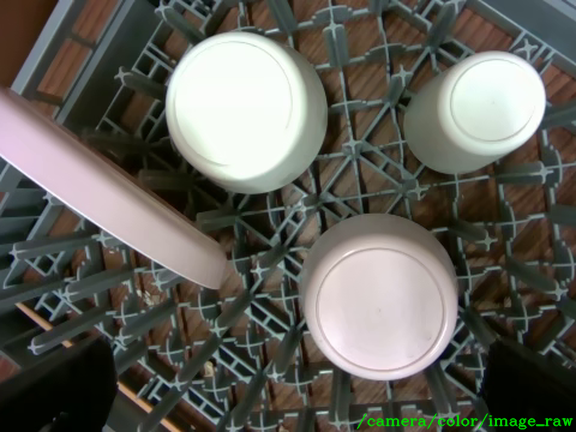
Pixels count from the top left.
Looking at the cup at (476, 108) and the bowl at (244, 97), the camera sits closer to the cup.
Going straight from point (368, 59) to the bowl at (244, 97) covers 0.125 m.
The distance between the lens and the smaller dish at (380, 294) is 0.243 m.
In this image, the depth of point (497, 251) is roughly 0.315 m.
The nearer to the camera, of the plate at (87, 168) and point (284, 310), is the plate at (87, 168).
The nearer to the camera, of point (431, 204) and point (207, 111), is point (207, 111).
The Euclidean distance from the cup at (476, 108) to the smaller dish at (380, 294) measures 0.122 m.
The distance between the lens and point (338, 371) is 0.325 m.
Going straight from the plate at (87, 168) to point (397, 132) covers 0.230 m.
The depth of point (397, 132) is 0.312 m.
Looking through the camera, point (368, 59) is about 0.321 m away.
